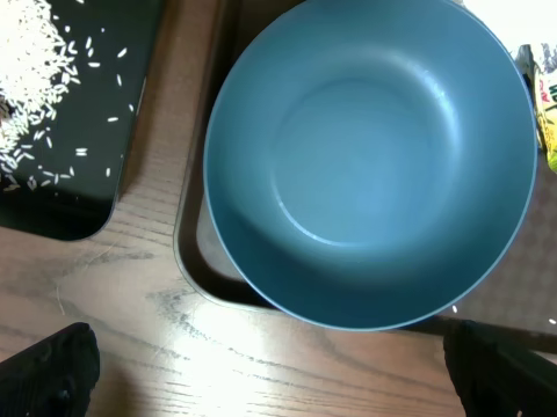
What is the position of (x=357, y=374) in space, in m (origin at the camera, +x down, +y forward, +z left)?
(0.134, 0.302, -0.064)

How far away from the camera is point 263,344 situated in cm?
28.7

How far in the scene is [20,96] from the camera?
230 millimetres

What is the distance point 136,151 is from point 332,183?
5.33 inches

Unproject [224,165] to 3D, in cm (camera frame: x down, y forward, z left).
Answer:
(-2.6, 22.6, 3.3)

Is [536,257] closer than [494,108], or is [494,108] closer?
[494,108]

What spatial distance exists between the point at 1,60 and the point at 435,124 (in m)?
0.284

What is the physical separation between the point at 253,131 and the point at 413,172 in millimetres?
119

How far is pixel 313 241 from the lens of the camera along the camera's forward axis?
0.891 ft

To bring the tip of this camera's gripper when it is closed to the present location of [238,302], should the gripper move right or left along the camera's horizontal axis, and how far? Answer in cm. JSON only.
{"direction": "left", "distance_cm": 2.5}

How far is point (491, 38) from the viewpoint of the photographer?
21.5 cm

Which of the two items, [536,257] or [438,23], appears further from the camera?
[536,257]

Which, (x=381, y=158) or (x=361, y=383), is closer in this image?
(x=381, y=158)

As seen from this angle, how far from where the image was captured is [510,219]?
242 mm

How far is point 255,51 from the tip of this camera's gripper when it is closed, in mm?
163

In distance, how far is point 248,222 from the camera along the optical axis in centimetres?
24.9

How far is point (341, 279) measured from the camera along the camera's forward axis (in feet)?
0.887

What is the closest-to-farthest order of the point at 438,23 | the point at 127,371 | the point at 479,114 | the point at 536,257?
the point at 438,23 → the point at 479,114 → the point at 127,371 → the point at 536,257

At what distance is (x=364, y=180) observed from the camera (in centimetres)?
26.8

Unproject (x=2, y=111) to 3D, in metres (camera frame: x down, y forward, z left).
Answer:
(-0.061, 0.230, 0.173)

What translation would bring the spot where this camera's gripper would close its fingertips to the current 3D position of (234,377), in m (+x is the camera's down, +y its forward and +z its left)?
(0.096, 0.194, 0.031)

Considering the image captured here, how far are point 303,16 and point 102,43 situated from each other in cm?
12.6

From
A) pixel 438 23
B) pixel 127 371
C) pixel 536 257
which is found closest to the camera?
pixel 438 23

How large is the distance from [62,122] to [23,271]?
0.351ft

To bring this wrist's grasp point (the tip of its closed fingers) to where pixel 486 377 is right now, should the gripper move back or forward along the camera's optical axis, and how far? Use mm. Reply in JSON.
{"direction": "back", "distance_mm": 20}

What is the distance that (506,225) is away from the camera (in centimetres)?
24.2

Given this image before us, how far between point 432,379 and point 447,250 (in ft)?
0.399
